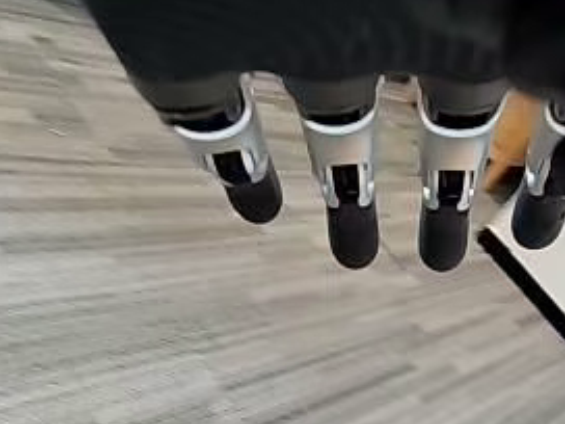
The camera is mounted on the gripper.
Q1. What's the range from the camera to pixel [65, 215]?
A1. roughly 94.4 centimetres

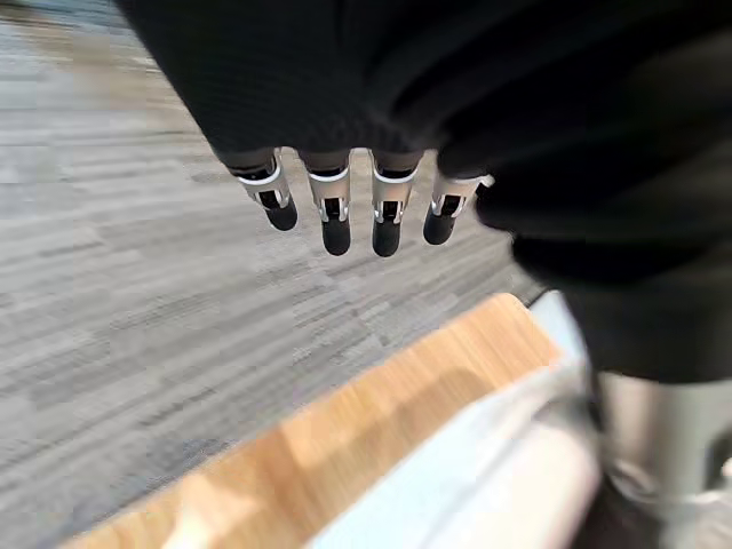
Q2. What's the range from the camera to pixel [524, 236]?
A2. roughly 7.3 centimetres

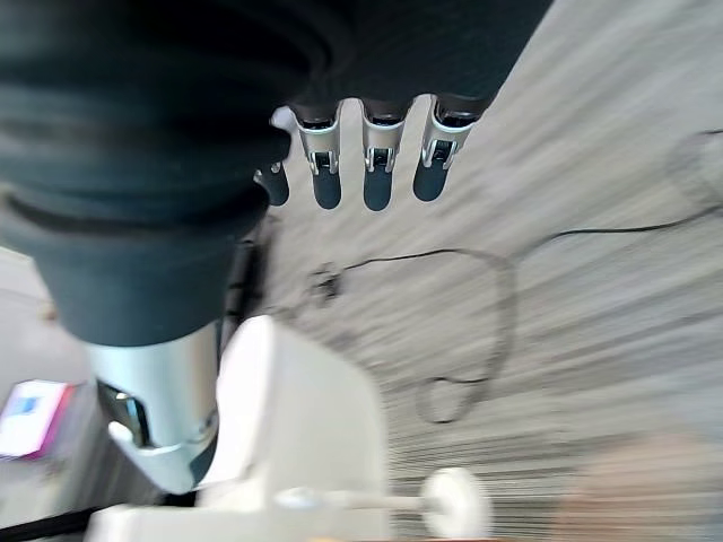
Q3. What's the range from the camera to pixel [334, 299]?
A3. roughly 133.2 centimetres

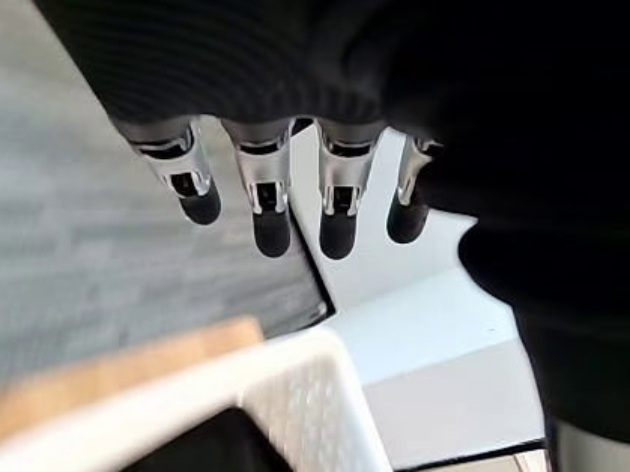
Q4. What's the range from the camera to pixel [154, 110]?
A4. roughly 8.8 centimetres

